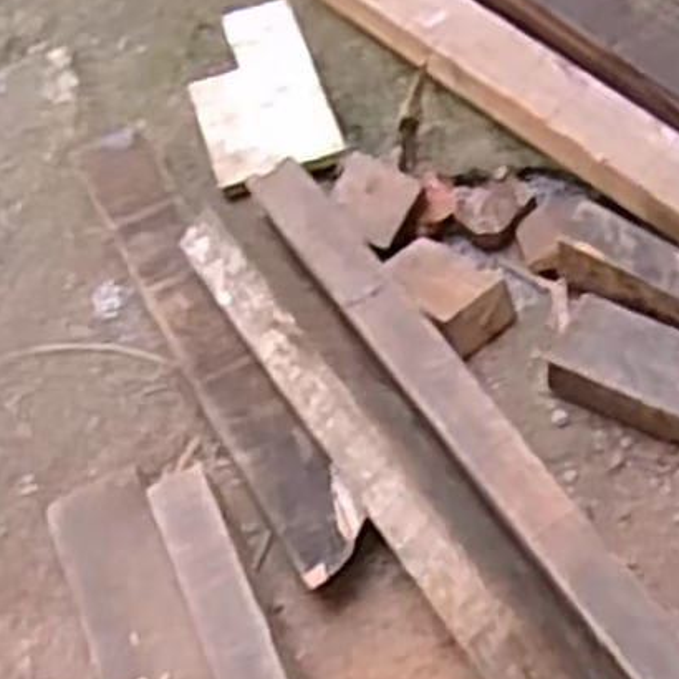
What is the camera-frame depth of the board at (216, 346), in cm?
85.3
